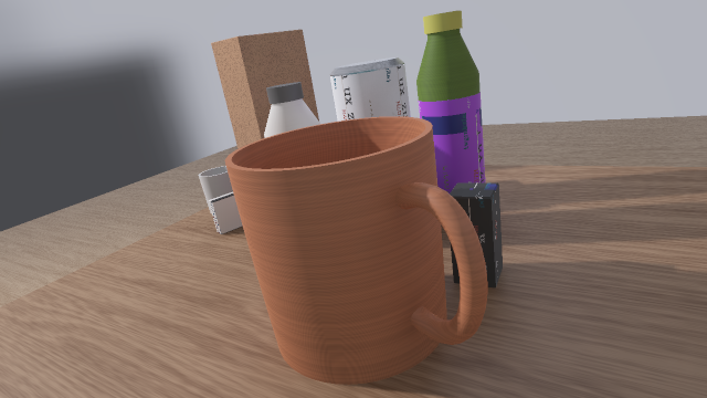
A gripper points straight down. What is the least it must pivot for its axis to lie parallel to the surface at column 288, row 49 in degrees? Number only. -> 0
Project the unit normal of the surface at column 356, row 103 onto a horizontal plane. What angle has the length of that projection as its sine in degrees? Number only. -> 90
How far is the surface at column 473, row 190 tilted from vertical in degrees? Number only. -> 90
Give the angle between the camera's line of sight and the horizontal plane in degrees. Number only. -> 19
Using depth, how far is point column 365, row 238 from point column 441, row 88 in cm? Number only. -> 20
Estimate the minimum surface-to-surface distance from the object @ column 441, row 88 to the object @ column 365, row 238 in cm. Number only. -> 11
